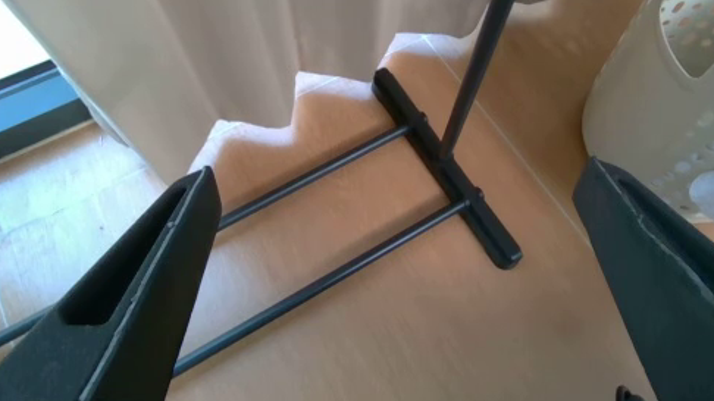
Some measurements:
Could you figure out which of pixel 72,15 and pixel 185,106 is farther away? Answer in a sentence.
Depth comparison of pixel 72,15 and pixel 185,106: the farther is pixel 185,106.
what is distance of pixel 566,141 to the camera
A rough figure will do. Answer in a sentence.
As far as I can tell, pixel 566,141 is 0.84 m from the camera.
What's the distance from my viewpoint to pixel 692,106? A rough figure will do. Answer in a sentence.
Relative to the camera, pixel 692,106 sits at a depth of 0.55 m.
What's the camera's distance to pixel 275,212? A rough figure will do. Answer in a sentence.
Pixel 275,212 appears at a camera distance of 0.78 m.
